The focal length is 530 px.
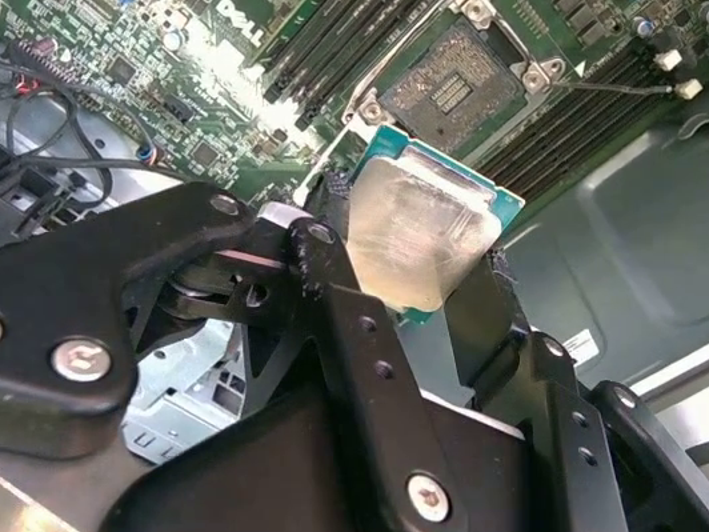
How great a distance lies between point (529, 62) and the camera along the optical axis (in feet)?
0.865

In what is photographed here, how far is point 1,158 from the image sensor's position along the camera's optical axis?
0.839 ft

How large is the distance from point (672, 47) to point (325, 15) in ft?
0.545

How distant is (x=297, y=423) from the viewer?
72 mm

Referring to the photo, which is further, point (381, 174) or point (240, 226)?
point (381, 174)

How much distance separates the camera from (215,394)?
0.316m

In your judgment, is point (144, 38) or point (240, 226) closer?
point (240, 226)

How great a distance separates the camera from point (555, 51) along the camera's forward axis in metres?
0.263

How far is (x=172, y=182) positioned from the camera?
1.081 ft

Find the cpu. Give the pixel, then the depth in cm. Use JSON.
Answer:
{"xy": [409, 215], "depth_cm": 14.1}

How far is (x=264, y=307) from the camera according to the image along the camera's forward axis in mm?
109

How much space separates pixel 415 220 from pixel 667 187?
0.178 m

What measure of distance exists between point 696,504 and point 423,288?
8.6 centimetres

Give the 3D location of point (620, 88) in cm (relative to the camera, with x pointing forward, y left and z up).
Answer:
(26.9, -13.8, 9.2)

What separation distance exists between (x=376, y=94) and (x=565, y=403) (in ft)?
0.714

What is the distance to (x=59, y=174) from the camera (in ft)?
1.093

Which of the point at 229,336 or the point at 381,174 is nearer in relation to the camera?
the point at 381,174

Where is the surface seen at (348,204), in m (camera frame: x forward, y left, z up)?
(0.134, 0.001, 0.015)
